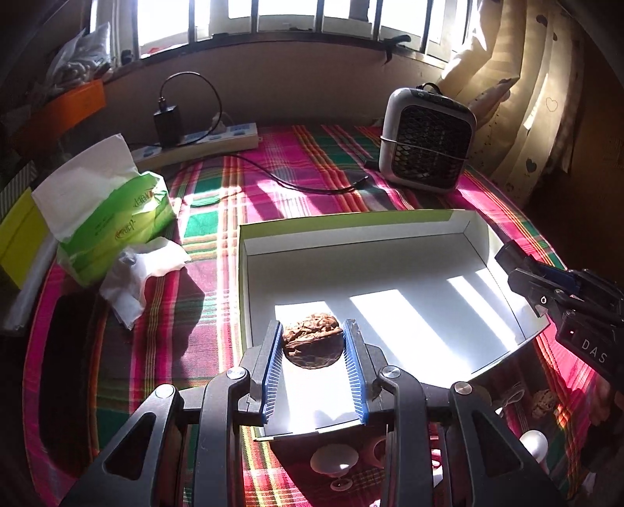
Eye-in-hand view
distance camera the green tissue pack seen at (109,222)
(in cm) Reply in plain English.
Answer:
Around 17.3cm.
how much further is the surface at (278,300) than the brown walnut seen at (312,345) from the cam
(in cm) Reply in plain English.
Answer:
Close to 7.3cm.
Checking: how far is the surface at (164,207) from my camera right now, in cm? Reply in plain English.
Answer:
That's 20.6cm.
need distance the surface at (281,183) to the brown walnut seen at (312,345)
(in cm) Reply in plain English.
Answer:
Straight line: 22.3cm.
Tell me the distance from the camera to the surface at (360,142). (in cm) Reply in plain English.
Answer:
About 39.1cm from the camera.
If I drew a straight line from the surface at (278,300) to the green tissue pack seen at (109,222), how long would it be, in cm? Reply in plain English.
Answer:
Looks like 18.8cm.
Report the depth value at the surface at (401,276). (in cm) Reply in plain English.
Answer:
19.3cm, roughly.
